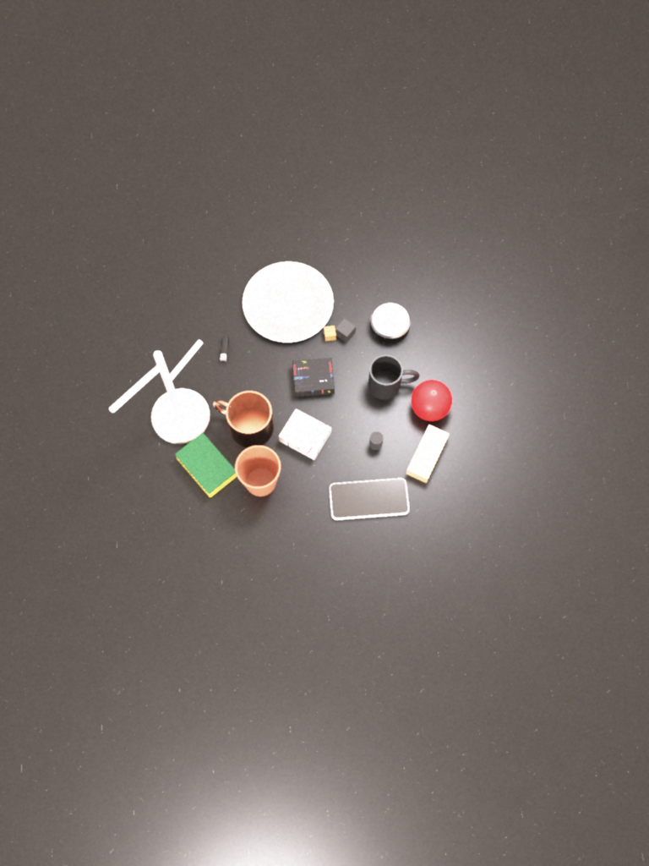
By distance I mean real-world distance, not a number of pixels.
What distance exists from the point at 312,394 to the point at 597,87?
104.4 centimetres

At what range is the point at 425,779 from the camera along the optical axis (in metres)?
1.731

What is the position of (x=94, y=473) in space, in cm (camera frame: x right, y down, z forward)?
(-46.6, 8.1, 193.5)

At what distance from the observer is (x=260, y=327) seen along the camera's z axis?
6.683 feet

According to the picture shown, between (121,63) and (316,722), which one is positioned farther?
(121,63)

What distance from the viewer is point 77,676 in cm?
179.4

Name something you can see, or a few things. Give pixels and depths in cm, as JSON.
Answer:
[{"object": "block", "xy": [346, 331], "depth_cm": 201.5}, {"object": "plug", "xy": [224, 348], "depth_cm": 201.9}]

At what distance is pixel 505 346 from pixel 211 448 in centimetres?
66.0

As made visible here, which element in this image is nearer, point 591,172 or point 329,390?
point 329,390

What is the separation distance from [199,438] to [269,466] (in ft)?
0.500

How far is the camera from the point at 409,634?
71.74 inches

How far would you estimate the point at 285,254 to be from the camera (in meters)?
2.115

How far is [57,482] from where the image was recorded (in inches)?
75.90

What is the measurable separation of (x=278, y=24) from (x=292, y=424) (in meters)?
1.065

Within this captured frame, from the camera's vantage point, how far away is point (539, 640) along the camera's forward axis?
5.967 ft

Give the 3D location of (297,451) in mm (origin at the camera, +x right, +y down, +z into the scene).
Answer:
(-56, 37, 1953)

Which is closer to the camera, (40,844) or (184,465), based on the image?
(40,844)

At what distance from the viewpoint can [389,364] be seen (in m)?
1.981
